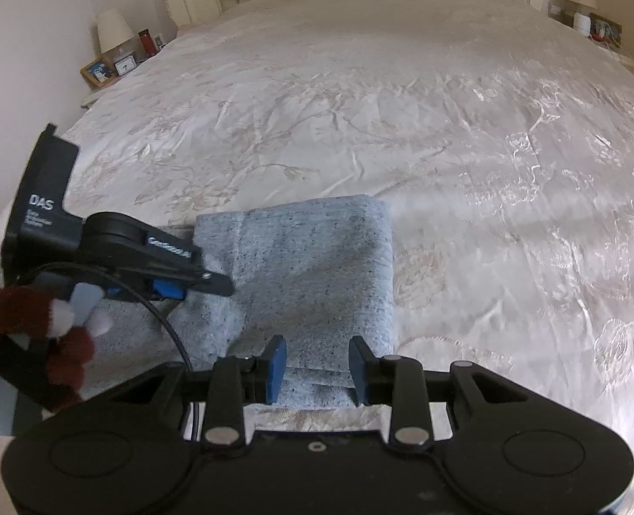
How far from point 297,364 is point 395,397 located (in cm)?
10.8

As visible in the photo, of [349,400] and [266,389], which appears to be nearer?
[266,389]

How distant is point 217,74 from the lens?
0.59 meters

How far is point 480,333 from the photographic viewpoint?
0.614 feet

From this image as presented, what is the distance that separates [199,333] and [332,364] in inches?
3.78

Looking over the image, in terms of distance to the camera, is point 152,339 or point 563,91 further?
point 563,91

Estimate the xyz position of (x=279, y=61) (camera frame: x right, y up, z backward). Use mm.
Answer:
(-76, 399, -565)

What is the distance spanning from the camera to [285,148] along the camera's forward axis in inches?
13.86

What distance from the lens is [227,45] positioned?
0.73 metres

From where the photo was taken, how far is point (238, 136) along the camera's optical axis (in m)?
0.39

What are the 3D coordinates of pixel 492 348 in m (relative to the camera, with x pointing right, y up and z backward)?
(0.113, -0.058, -0.179)

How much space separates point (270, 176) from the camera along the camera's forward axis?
0.32 m

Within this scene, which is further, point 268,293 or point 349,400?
point 268,293

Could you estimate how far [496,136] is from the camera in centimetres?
30.9

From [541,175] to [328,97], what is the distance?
301 mm

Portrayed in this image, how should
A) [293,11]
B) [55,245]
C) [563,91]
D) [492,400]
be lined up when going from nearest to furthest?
[492,400], [55,245], [563,91], [293,11]

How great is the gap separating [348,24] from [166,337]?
819 mm

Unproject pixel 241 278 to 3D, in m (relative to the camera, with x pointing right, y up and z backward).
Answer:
(-0.055, -0.015, -0.229)

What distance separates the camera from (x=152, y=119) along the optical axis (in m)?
0.51

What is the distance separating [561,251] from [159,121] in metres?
0.61

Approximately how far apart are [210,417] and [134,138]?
1.889 feet

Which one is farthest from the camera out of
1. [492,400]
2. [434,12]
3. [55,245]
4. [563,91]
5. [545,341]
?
[434,12]

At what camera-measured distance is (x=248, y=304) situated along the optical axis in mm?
210
